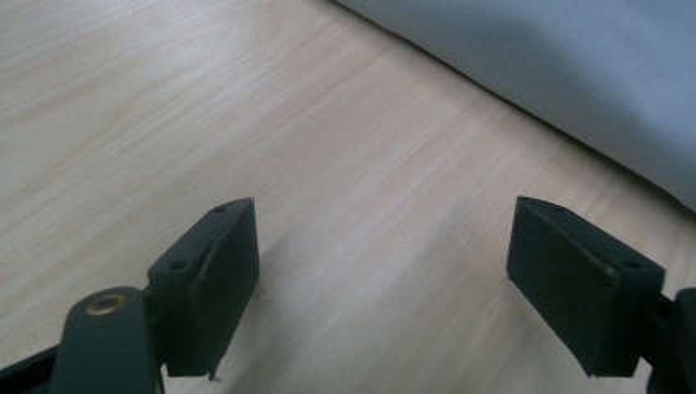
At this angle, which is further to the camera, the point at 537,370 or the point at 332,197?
the point at 332,197

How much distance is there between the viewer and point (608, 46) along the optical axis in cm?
12.2

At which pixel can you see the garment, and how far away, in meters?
(573, 74), 0.122 meters

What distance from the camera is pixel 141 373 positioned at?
0.159ft

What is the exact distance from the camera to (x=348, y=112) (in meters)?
0.144

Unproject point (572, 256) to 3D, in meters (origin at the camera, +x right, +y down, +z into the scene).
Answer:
(0.046, 0.012, 0.072)

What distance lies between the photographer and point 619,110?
0.386 feet

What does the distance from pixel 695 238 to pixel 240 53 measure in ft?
0.616

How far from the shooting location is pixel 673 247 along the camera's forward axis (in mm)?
119

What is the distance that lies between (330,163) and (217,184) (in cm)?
4.1

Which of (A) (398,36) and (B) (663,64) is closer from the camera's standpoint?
(B) (663,64)

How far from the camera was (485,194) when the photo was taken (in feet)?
0.418

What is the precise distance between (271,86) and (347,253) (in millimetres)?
80

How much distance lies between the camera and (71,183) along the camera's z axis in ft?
0.406

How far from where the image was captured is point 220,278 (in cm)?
7.2

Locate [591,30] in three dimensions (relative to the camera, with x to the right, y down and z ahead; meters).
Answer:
(0.085, -0.058, 0.123)

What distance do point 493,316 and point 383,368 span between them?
0.037 metres
